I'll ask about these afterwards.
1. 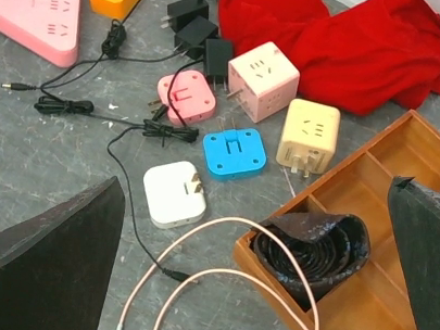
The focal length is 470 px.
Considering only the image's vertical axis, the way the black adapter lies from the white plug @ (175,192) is up.
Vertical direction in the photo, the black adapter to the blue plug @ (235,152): down.
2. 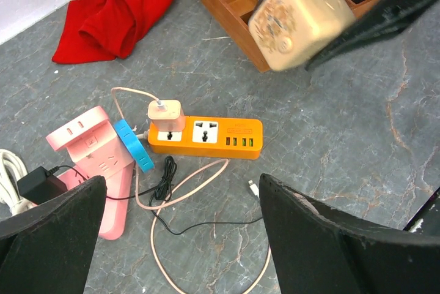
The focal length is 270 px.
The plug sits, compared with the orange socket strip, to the left in the photo.
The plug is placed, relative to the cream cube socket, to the left in this shot.
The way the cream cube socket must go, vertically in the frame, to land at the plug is down.
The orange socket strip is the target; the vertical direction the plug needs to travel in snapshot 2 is up.
